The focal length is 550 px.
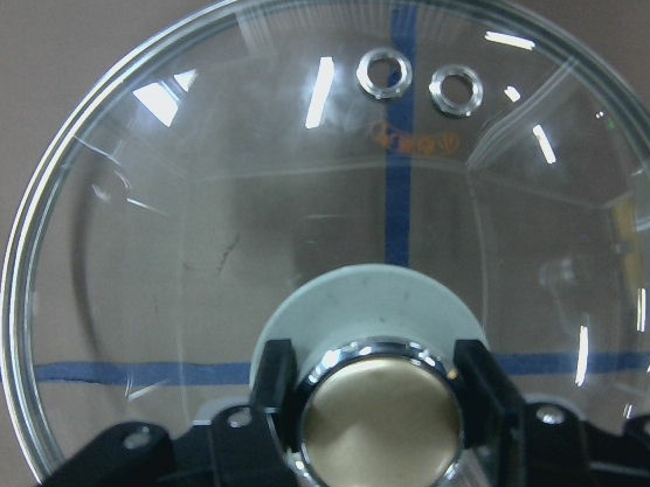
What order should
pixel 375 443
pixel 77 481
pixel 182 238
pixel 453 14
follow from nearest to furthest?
pixel 77 481
pixel 375 443
pixel 453 14
pixel 182 238

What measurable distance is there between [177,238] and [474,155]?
11.5cm

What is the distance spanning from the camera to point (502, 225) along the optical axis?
20.6 centimetres

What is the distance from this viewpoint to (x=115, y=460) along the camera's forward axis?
0.099 m

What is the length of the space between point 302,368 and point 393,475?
1.34 inches

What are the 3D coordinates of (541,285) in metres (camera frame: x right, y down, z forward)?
(0.085, 0.016, 0.212)

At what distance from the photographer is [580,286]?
0.694ft

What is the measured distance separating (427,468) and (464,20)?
14.4 centimetres

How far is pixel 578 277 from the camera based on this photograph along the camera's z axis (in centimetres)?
21.1

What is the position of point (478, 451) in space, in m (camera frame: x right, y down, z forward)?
(0.035, 0.047, 0.123)

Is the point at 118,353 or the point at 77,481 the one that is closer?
the point at 77,481

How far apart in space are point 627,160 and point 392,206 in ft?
0.287

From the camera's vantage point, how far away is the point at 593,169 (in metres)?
0.200

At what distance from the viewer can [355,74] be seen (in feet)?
0.630

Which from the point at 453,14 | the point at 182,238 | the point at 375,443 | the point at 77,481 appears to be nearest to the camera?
the point at 77,481

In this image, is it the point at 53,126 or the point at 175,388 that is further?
the point at 175,388

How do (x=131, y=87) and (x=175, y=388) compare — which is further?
(x=175, y=388)

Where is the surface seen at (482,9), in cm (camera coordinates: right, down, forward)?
(5.3, -8.0, 18.4)

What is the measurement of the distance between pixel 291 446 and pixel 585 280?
146 millimetres

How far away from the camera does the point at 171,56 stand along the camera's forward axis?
18.8cm

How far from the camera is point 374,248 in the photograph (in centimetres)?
20.9

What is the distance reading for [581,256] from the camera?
8.22 inches

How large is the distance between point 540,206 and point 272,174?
0.101m
